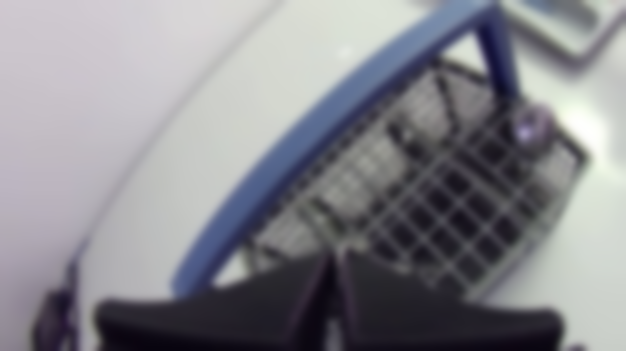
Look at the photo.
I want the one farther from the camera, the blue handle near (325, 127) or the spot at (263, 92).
spot at (263, 92)
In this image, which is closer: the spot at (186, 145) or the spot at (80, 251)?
spot at (186, 145)
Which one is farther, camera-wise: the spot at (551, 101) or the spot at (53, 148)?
spot at (53, 148)
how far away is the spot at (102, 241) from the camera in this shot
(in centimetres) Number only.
64.3
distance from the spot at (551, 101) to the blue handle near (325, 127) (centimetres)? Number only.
29.3
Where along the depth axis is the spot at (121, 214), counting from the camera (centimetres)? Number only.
63.2
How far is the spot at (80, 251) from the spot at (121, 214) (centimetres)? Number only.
23.1
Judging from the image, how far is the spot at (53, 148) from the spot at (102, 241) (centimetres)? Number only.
23.4
